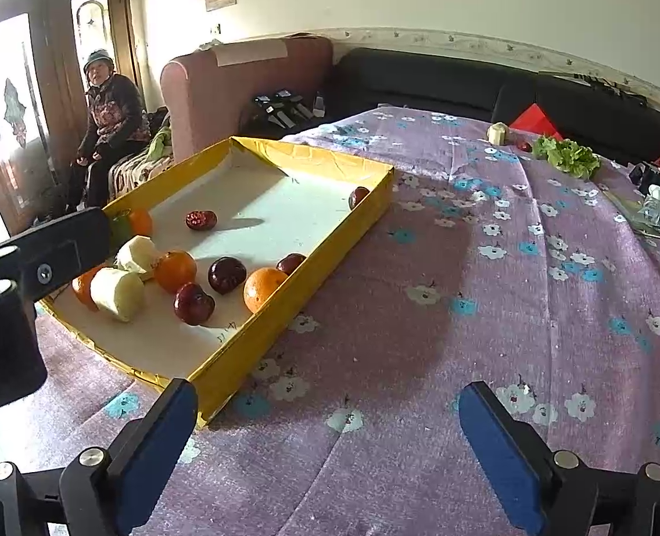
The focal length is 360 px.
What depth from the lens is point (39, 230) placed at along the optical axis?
0.231 feet

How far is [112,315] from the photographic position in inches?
9.19

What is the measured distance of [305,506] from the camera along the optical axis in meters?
0.14

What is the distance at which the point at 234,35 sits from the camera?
204.9cm

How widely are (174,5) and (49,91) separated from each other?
1.23 m

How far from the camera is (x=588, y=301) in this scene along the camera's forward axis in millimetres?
250

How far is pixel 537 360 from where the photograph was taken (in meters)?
0.21

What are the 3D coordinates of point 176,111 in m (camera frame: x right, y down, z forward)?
(-0.617, -0.641, 1.257)

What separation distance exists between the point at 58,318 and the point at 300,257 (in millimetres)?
186

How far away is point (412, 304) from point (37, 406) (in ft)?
0.93

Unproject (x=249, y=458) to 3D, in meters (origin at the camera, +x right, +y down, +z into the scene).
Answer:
(-0.042, 0.099, 0.165)

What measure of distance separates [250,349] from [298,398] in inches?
1.56

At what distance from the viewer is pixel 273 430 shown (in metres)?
0.18

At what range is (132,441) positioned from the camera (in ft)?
0.23

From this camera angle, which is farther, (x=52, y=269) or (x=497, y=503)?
(x=497, y=503)

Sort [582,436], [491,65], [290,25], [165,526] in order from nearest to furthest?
[165,526] → [582,436] → [491,65] → [290,25]

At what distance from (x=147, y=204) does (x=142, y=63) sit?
3257mm

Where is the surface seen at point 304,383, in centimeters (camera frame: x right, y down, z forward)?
(-1.5, 6.9, 20.6)

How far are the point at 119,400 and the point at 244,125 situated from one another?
1.47 meters

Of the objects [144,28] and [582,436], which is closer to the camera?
[582,436]

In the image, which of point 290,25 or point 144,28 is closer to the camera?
point 290,25

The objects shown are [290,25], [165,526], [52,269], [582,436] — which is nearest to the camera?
[52,269]

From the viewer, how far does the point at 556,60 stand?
119.4 centimetres
